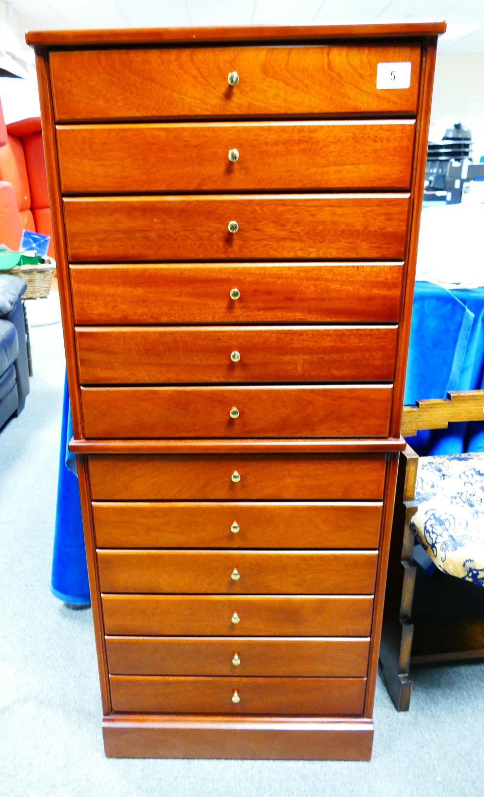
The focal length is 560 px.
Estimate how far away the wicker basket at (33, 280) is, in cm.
397.9
